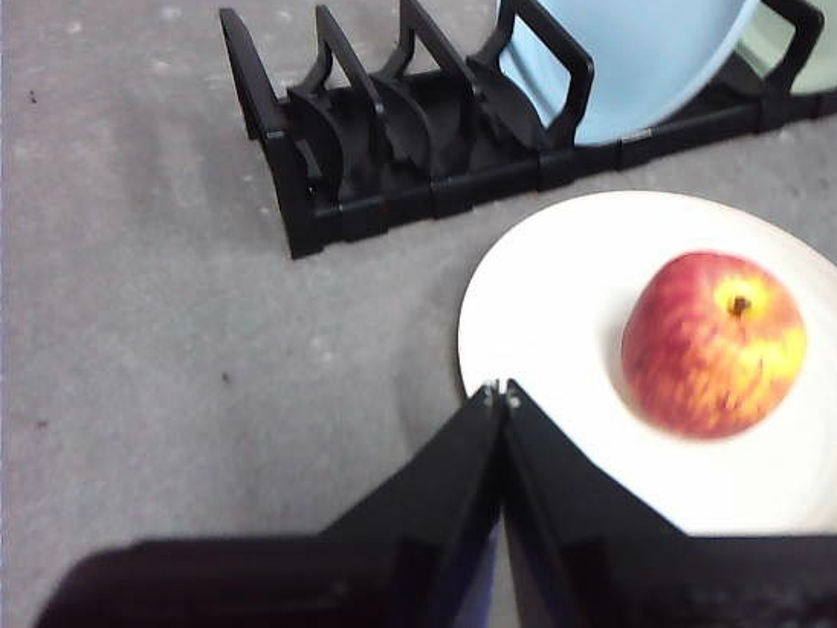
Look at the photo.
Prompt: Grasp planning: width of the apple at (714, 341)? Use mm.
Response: 68 millimeters

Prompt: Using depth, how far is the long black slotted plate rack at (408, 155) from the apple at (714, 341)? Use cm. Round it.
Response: About 21 centimeters, straight-line.

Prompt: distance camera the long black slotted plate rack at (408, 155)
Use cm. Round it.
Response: About 40 centimeters from the camera.

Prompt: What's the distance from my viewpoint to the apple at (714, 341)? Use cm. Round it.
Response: It's 27 centimeters away.

